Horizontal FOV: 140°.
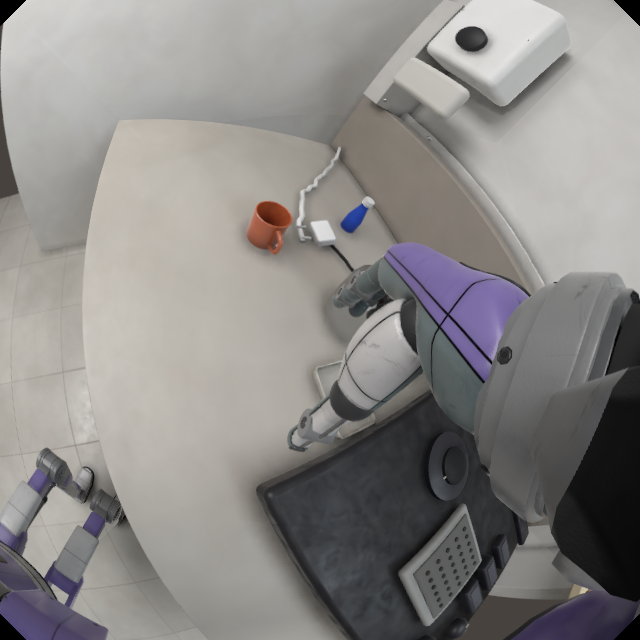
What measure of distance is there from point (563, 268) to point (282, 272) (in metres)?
0.851

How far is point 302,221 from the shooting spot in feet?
2.338

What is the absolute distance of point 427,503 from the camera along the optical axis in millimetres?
421

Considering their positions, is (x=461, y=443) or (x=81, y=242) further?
(x=81, y=242)

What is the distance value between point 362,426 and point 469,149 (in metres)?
0.992

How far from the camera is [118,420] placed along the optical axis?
0.302 m

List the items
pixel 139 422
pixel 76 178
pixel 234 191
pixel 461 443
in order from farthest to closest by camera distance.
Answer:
pixel 76 178 > pixel 234 191 > pixel 461 443 > pixel 139 422

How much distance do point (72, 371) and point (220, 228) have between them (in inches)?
42.41

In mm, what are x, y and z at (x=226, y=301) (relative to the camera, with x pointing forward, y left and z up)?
(492, 184, 36)

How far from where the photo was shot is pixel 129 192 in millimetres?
469

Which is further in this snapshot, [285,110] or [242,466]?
[285,110]

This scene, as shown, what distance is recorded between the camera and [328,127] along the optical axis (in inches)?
45.37

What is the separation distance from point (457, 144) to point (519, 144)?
0.821ft

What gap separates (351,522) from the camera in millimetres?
340

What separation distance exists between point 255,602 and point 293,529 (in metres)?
0.195

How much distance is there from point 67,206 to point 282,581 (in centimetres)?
169.2

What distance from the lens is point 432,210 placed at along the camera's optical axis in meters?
0.778

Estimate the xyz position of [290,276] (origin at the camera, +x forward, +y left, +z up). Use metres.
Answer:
(0.600, 0.069, 0.101)

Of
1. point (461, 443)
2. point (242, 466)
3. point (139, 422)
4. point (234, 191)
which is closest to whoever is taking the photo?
point (139, 422)

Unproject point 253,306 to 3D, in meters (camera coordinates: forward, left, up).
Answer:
(0.518, 0.134, 0.027)

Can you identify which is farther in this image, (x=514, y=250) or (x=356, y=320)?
(x=514, y=250)

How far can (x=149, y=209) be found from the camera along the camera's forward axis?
0.482 m

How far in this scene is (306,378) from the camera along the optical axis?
0.505 m
